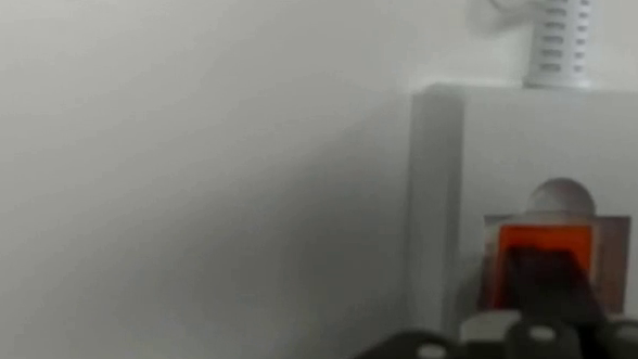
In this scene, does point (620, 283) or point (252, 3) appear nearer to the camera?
point (620, 283)

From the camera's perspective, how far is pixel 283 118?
7.69 inches

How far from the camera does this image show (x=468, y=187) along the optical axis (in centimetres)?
16.9

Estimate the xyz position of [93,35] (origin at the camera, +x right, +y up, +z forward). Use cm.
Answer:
(-5.1, 3.3, 19.0)

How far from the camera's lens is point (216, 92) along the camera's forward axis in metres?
0.19

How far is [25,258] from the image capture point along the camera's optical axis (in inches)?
7.66

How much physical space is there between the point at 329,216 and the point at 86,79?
0.213 feet

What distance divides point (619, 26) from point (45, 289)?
156 mm

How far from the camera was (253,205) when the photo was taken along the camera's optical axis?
0.647 feet

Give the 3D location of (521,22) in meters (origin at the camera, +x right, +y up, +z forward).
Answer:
(0.051, 0.040, 0.197)

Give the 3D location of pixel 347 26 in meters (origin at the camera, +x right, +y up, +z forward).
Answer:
(0.007, 0.037, 0.194)

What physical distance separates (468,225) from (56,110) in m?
0.10

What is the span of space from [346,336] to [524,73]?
8.1cm

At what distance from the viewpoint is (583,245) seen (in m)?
0.17

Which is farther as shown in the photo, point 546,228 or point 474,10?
point 474,10

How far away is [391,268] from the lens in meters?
0.20

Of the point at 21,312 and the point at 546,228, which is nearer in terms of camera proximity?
the point at 546,228

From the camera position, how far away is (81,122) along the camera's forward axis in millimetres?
192

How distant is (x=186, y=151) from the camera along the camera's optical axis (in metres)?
0.20

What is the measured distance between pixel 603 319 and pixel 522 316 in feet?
0.05

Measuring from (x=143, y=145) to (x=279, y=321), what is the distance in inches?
2.13
